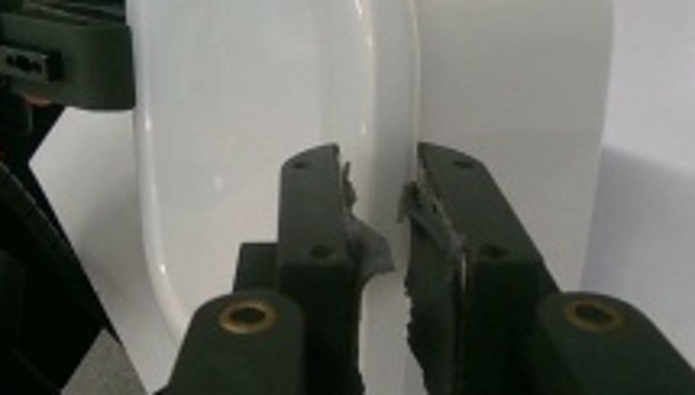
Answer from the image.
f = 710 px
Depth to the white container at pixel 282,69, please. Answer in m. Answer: 0.140
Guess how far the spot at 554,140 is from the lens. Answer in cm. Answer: 15.3
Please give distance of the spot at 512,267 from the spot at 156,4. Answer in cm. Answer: 13.7
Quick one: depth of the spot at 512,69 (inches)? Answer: 5.2
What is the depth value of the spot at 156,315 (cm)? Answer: 31.0
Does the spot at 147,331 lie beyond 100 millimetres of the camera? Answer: Yes.
